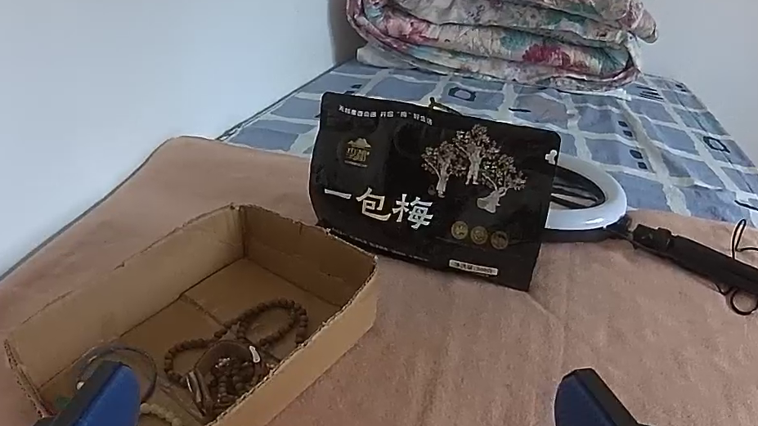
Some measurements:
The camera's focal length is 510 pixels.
### If this photo were printed on thin paper and viewed from the printed side, on which side would the cardboard box @ (x=226, y=261) be: right or left?
Left.

### Should someone behind the camera, looking the same way, grab the cardboard box @ (x=226, y=261) with their right or left hand if they want to reach across their body?
Right.

